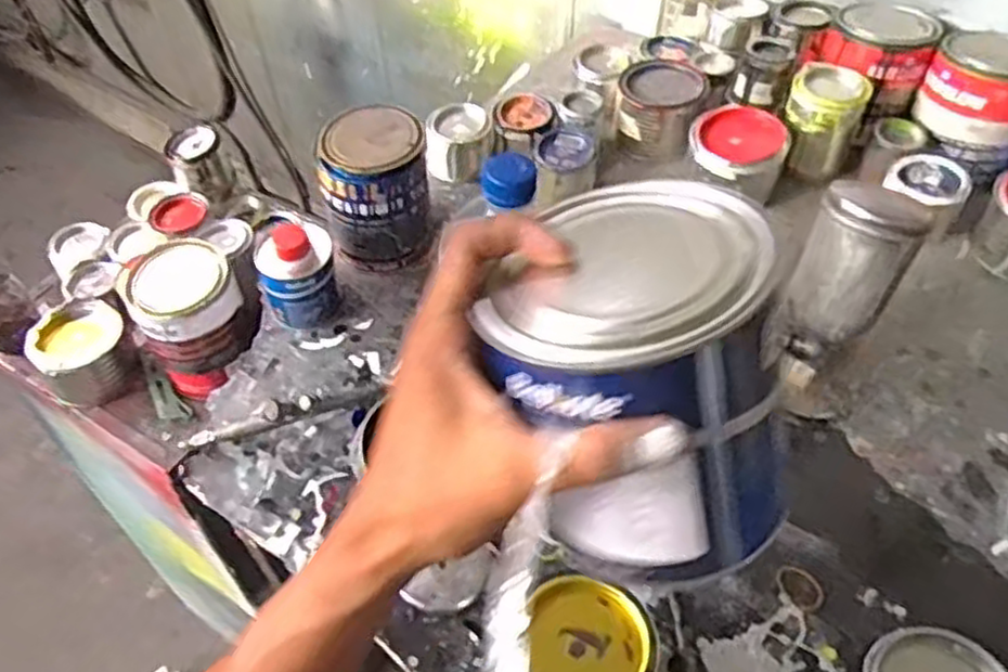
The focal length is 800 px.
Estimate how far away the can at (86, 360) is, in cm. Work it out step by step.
Endpoints: (23, 353), (135, 353)
Physical span: about 12.6 cm
Apparent span = 135 - 23 = 112 px
Depth = focal length * physical span / apparent span = 800 * 12.6 / 112 = 90.0 cm
